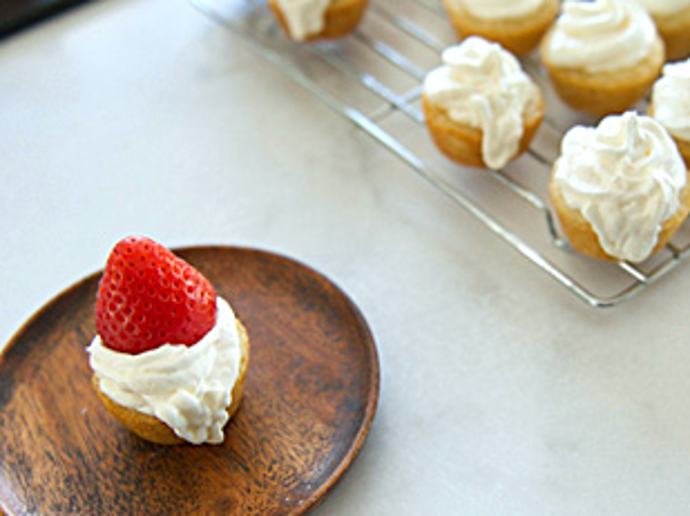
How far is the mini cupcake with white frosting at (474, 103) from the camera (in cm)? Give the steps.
Edge pixels: (479, 37), (479, 167)
Actual size ≈ 4.9 cm
Apparent size = 167 − 37 = 130 px
Focal length ≈ 1160 px
Depth = focal length × actual size / apparent size = 1160 × 4.9 / 130 = 43.7 cm
